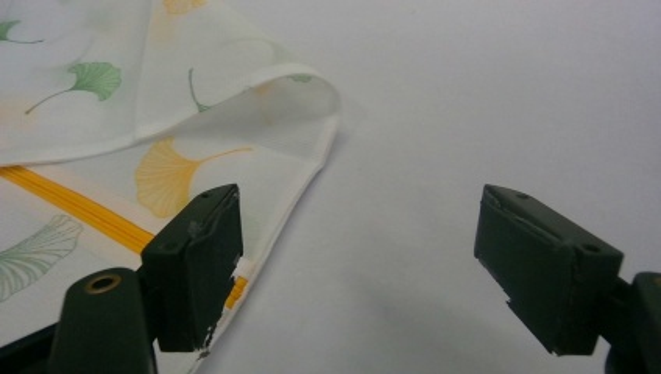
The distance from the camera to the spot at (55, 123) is 212 mm.
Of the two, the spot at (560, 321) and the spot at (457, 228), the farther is the spot at (457, 228).
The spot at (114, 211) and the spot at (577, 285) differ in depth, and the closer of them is the spot at (577, 285).
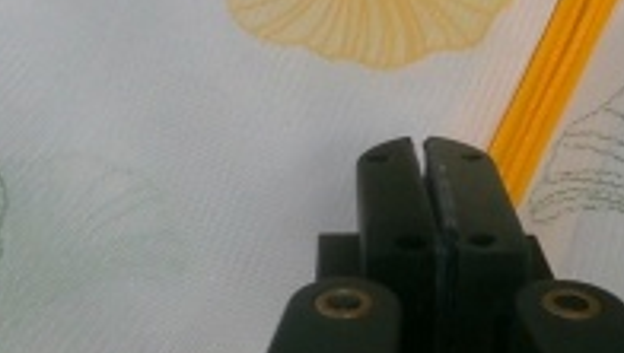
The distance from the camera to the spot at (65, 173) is 118 mm.
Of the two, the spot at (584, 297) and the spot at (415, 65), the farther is the spot at (415, 65).
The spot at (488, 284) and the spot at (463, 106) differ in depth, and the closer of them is the spot at (488, 284).
